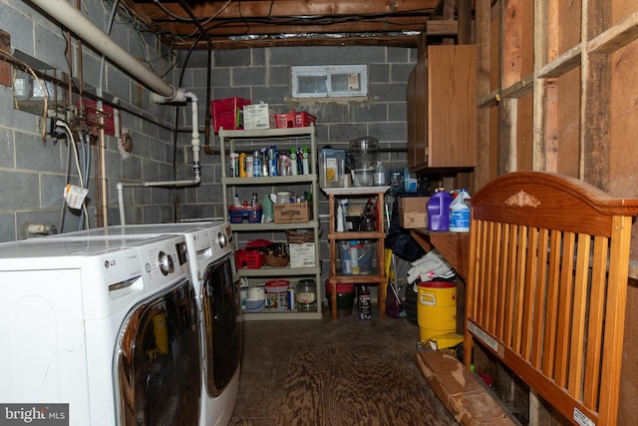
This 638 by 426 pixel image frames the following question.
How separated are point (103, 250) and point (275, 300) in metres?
2.50

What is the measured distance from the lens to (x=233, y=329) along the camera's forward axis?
1779 mm

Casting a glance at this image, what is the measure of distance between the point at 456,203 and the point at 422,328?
3.03 feet

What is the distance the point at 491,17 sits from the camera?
2.14 meters

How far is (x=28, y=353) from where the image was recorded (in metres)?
0.91

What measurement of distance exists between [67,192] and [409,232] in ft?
7.91

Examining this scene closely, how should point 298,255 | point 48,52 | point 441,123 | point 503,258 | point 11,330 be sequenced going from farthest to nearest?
point 298,255 > point 441,123 > point 48,52 > point 503,258 > point 11,330

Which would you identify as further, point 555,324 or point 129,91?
point 129,91

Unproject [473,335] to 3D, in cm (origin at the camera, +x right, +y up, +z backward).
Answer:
(71, -56, -180)

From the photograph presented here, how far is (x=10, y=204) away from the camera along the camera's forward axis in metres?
1.66

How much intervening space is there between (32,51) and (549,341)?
2.40m

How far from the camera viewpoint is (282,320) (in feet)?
10.8

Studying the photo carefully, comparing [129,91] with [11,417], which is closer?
[11,417]

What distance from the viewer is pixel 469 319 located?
5.87 feet

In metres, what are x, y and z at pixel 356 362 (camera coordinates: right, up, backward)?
(0.23, -0.92, -2.41)

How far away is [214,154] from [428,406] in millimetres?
2750

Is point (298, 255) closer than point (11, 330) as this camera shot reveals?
No

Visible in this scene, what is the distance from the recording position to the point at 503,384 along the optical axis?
1.96m

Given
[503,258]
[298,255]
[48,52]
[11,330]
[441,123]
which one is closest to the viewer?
[11,330]

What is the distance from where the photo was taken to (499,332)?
1.49 metres

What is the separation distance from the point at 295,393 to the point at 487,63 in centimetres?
208

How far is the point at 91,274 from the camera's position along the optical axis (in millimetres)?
878

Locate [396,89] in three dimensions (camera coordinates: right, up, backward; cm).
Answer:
(71, 114, -363)
